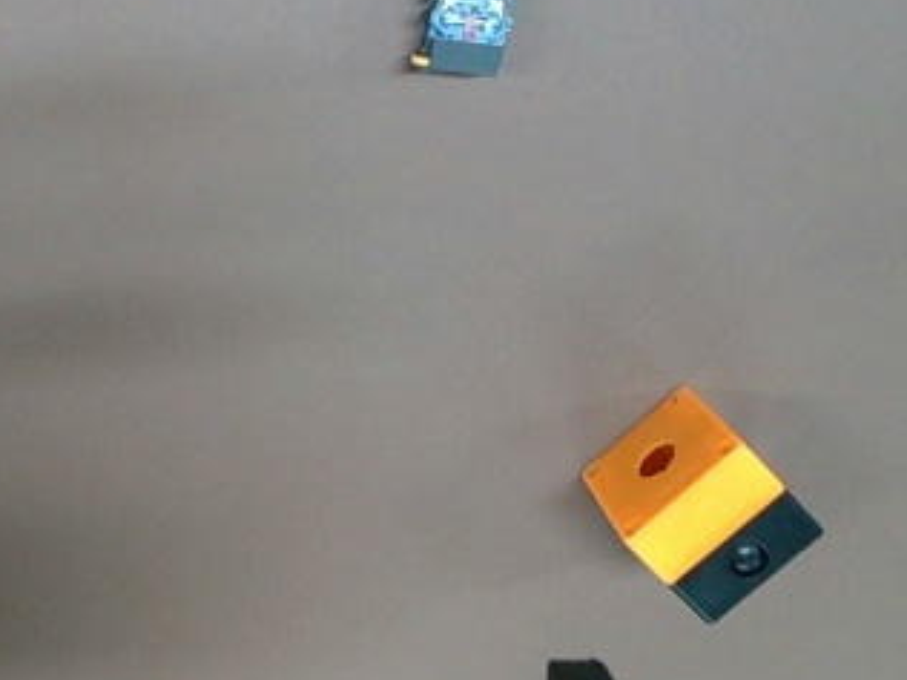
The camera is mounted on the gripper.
(1) For a two-finger grasp, how wide is the orange-capped switch at (x=684, y=492)?
Solution: 9.3 centimetres.
(2) What distance is the orange-capped switch at (x=684, y=492) from the camera at?
Solution: 51.1 centimetres.
